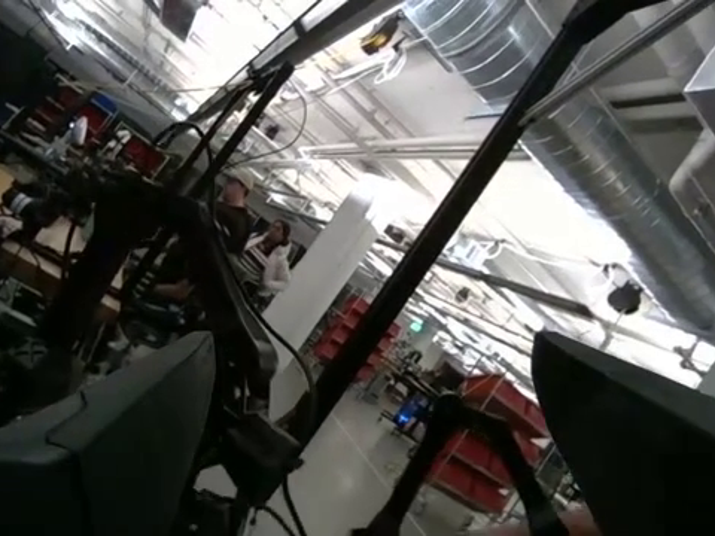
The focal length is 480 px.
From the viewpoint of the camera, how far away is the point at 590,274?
4.175 m

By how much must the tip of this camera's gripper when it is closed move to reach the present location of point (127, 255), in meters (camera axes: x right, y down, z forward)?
(-0.291, -0.036, 0.476)

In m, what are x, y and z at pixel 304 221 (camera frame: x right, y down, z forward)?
(-0.617, -0.540, 5.563)

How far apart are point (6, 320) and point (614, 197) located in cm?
338.3

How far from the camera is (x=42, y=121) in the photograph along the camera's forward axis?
2.894 m

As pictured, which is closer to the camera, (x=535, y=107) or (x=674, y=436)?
(x=674, y=436)

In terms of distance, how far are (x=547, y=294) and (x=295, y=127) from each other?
10.307 ft

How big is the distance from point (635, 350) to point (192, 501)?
174.35 inches

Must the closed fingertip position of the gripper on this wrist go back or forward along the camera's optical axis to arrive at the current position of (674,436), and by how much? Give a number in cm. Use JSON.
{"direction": "back", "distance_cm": 4.0}

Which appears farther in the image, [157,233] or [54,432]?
[157,233]

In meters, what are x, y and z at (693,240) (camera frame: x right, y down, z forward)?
(2.077, -0.170, 3.070)

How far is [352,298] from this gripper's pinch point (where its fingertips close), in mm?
5440

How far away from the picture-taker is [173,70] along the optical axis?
490.4 centimetres

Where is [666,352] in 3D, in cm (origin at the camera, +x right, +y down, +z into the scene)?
(244.4, 66.8, 391.1)

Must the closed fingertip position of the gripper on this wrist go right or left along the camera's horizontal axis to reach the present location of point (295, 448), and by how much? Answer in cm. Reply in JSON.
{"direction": "left", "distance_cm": 6.8}

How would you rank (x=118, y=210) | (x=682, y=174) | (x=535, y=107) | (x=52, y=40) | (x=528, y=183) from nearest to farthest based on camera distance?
(x=118, y=210)
(x=535, y=107)
(x=682, y=174)
(x=528, y=183)
(x=52, y=40)

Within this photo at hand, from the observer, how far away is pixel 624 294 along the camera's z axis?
152.66 inches

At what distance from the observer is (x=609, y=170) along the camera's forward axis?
2.758 m

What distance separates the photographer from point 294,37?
8.669 feet

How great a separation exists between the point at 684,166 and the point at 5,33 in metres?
5.594

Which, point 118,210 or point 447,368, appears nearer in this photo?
point 118,210

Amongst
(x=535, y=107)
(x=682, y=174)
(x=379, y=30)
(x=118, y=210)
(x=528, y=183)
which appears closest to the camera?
(x=118, y=210)

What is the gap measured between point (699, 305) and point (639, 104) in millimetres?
1506

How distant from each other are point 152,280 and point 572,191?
2.418 meters

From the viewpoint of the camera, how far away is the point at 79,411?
6.5cm

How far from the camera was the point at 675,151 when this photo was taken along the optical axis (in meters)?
2.757

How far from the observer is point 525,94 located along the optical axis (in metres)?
0.739
